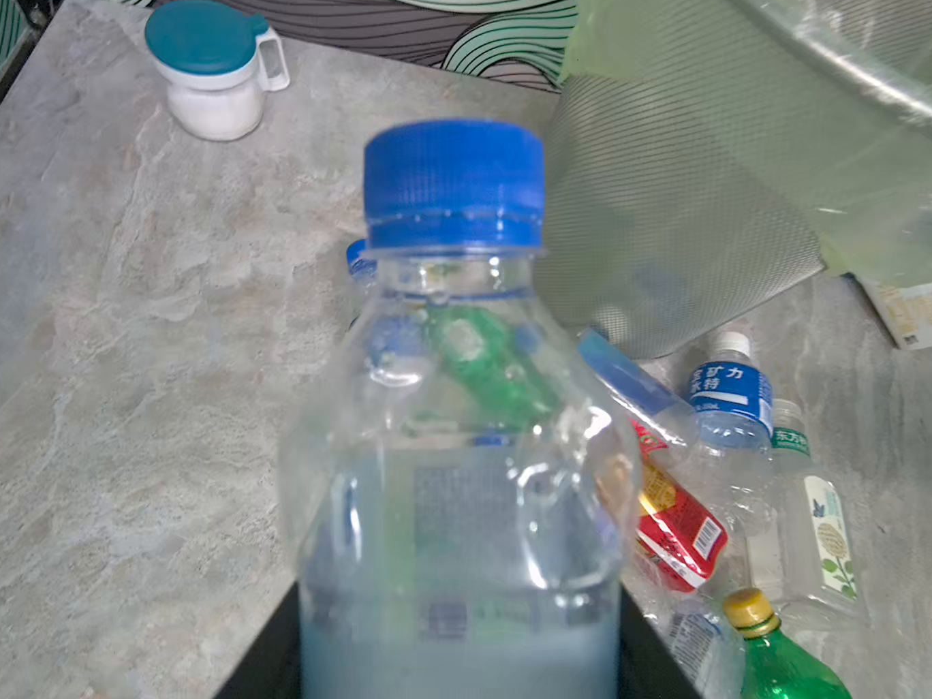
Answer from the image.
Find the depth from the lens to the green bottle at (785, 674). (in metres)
0.303 metres
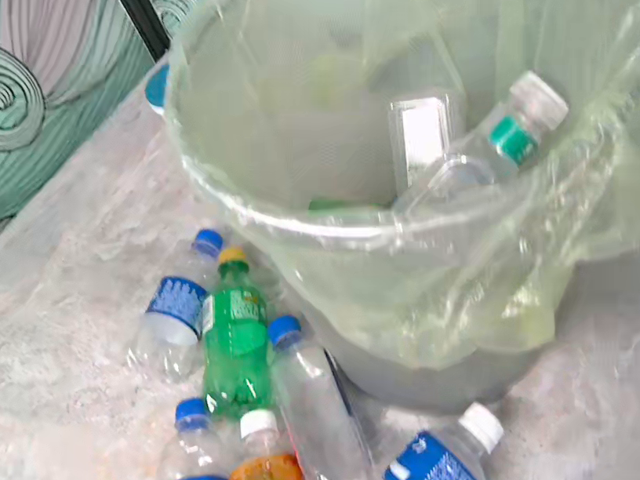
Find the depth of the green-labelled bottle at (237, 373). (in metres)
0.458 metres
